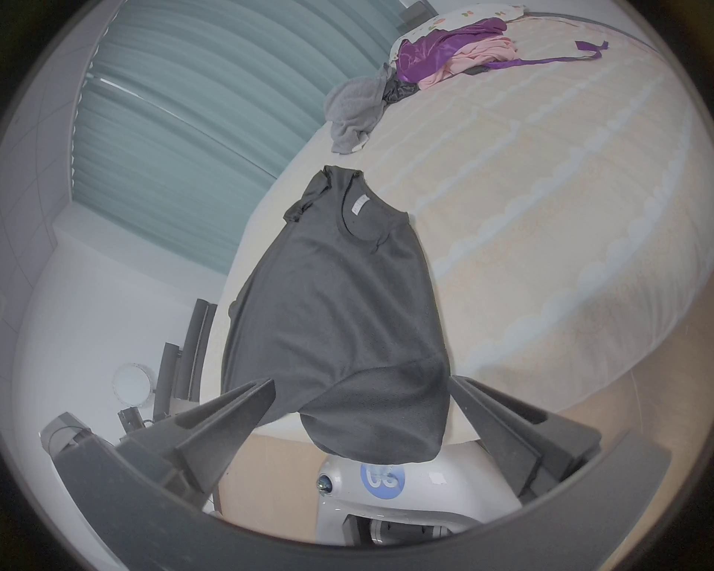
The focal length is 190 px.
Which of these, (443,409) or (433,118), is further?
(433,118)

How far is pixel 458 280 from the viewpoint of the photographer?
5.44 inches

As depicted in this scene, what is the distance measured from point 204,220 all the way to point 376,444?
7.838 feet

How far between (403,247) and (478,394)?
0.144 m

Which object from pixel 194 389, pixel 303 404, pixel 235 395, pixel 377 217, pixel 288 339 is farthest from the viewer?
pixel 194 389

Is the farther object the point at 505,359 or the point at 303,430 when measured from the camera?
the point at 303,430

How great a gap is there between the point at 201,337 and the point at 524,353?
8.597ft

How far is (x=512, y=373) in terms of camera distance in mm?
92

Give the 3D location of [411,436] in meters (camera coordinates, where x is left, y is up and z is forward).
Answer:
(-0.041, -0.112, 0.116)

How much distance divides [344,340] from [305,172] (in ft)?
2.171

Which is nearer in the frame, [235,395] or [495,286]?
[235,395]

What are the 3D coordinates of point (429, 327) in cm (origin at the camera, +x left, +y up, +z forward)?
(-5.5, -3.2, 13.7)

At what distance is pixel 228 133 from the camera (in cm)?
109.1

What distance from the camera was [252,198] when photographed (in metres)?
1.604

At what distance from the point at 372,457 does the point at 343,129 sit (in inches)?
20.78

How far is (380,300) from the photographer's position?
0.587 ft

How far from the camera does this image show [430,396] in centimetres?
11.7

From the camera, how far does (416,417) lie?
118mm

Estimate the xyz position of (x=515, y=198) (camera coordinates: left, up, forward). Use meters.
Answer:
(-0.129, 0.070, 0.120)

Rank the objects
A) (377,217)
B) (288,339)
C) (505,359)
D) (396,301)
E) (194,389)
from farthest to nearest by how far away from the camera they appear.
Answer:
(194,389), (288,339), (377,217), (396,301), (505,359)

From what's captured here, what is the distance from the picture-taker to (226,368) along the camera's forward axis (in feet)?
1.460

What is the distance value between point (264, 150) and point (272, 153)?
76 millimetres

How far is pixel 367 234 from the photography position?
23.1cm
